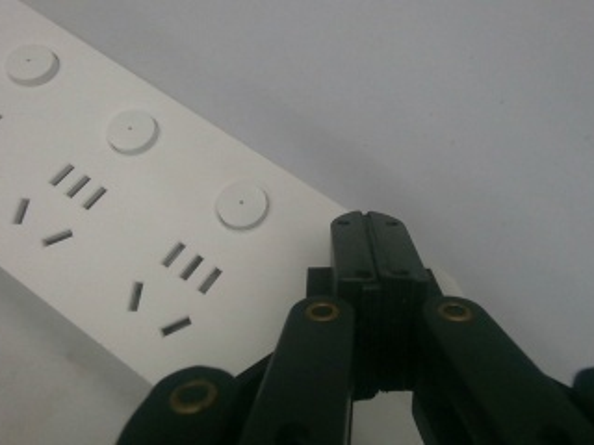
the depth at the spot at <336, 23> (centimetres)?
18.3
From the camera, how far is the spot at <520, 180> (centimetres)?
15.5
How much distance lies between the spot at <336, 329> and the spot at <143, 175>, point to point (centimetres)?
8.1
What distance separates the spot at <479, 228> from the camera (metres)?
0.148
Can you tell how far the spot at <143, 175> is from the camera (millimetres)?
119
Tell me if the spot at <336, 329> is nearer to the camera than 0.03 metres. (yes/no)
No.
